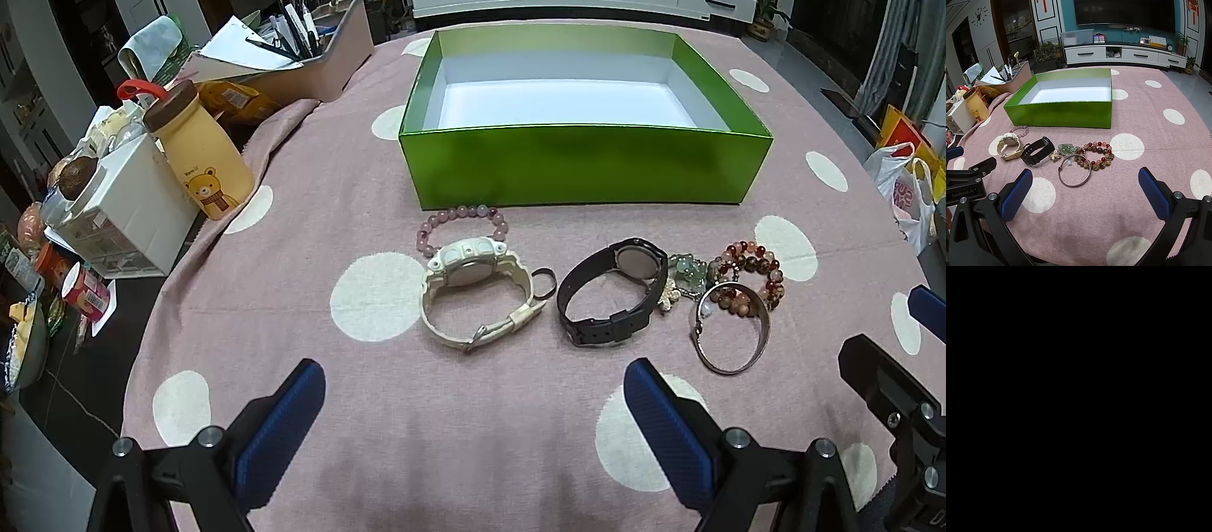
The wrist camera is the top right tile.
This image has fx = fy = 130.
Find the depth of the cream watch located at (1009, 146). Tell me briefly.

The cream watch located at (1009, 146) lies at roughly 29.1 centimetres from the camera.

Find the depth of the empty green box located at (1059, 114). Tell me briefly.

The empty green box located at (1059, 114) lies at roughly 27.8 centimetres from the camera.

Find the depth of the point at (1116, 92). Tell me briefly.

The point at (1116, 92) lies at roughly 38.8 centimetres from the camera.

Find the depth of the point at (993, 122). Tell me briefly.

The point at (993, 122) lies at roughly 38.2 centimetres from the camera.

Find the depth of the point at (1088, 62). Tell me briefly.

The point at (1088, 62) lies at roughly 169.6 centimetres from the camera.

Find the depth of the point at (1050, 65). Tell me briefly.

The point at (1050, 65) lies at roughly 163.6 centimetres from the camera.

